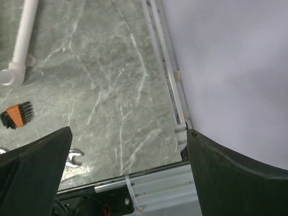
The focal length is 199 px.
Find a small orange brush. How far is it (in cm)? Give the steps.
Pixel: (16, 114)
Opposite edges: (2, 123), (32, 109)
Size in the image = sqrt((32 - 2)^2 + (123 - 109)^2) = 33 px
True size ≈ 8.1 cm
Depth = focal length * true size / size in the image = 199 * 8.1 / 33 = 48.8 cm
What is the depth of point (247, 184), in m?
0.069
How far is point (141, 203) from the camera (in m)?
0.474
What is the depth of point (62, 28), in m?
0.445
